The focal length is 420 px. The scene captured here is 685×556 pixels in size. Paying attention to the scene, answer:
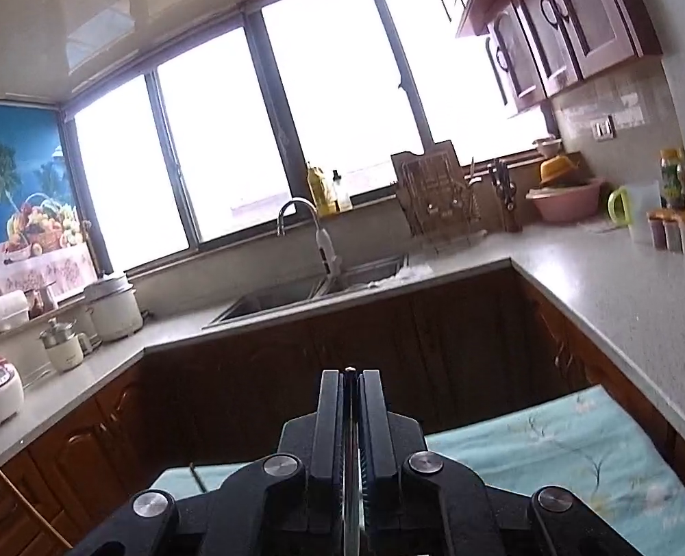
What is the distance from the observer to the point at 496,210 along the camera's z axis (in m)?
1.641

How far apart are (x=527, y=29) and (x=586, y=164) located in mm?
782

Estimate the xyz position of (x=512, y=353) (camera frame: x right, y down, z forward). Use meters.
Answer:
(0.584, 0.262, 1.363)

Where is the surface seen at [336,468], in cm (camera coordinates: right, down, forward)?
(-0.1, 3.9, 8.0)

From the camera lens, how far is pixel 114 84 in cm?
200.6

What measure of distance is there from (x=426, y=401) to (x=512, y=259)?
23.12 inches

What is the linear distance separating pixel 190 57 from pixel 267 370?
5.597 ft

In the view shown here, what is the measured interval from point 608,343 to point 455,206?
1122mm

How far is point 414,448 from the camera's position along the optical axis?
0.087 meters

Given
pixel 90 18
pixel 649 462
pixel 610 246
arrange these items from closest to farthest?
1. pixel 649 462
2. pixel 610 246
3. pixel 90 18

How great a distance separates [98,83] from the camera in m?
2.013

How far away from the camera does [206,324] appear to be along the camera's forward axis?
157.7cm

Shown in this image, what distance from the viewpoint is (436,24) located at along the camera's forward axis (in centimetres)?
178.6

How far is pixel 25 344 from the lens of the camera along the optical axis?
1.456m

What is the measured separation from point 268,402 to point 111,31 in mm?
1904

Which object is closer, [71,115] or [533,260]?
[533,260]

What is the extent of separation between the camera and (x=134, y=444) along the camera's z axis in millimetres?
1347

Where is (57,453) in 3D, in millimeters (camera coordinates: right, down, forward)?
(-873, 540, 995)

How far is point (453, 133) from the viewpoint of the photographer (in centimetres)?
190.8

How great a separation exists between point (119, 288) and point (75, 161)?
96.5cm

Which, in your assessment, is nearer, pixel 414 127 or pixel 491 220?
pixel 491 220

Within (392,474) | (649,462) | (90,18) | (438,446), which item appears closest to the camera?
(392,474)
